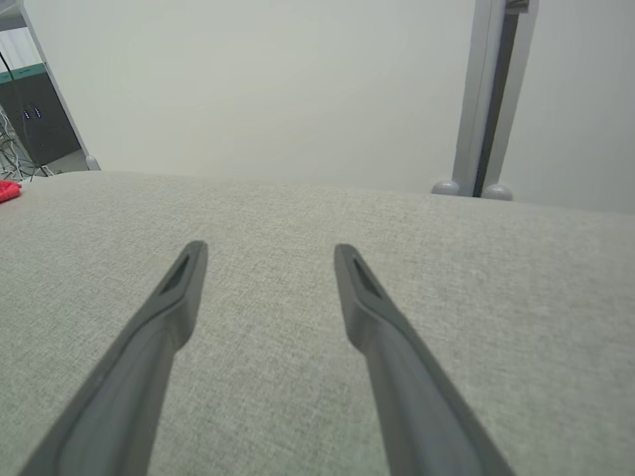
[INFO] depth at the spot at (56, 117): 135.2 cm.
[INFO] the spot at (508, 342)/the spot at (338, 176) closer to camera: The spot at (508, 342).
[INFO] deeper object, the spot at (8, 154) vs the spot at (189, 24): The spot at (8, 154).
[INFO] spatial distance the spot at (338, 176) to the spot at (508, 342): 49.9 cm.
[INFO] sensor-to-spot at (560, 380) distance: 13.2 cm.
[INFO] range the spot at (8, 154) to the spot at (560, 380): 192.7 cm.
